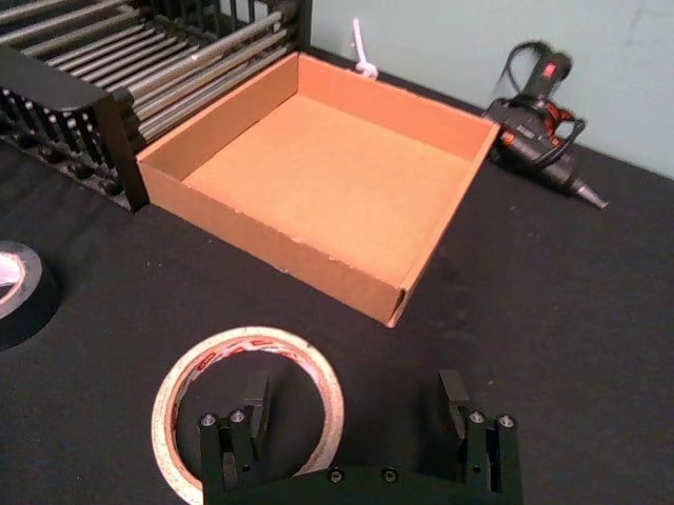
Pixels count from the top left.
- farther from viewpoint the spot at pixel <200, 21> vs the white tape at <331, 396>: the spot at pixel <200, 21>
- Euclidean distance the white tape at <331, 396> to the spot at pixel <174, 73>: 23.1 cm
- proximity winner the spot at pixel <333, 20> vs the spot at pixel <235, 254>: the spot at pixel <235, 254>
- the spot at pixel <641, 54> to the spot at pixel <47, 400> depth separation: 13.2 cm
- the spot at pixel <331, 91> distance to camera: 39.1 cm
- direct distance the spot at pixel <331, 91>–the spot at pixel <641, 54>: 26.3 cm
